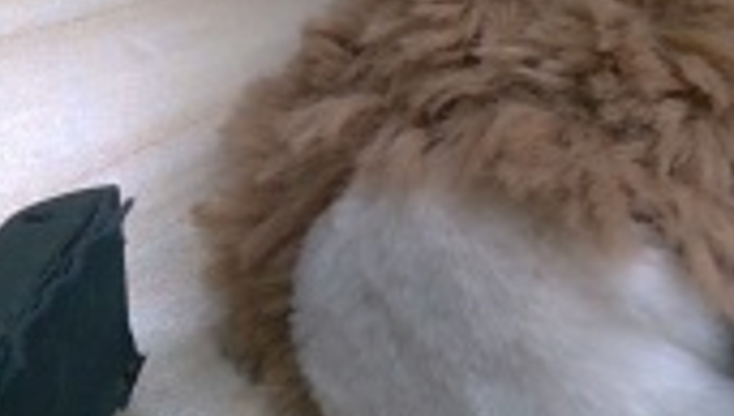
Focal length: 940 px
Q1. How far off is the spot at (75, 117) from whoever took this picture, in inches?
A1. ~4.9 inches

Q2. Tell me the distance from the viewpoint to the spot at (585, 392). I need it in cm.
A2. ~7.6 centimetres

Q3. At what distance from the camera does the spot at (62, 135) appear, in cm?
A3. ~12.3 centimetres

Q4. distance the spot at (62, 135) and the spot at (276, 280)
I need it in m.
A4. ~0.046 metres

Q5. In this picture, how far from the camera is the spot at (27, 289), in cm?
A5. ~7.0 centimetres

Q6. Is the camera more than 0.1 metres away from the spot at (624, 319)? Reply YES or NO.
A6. NO

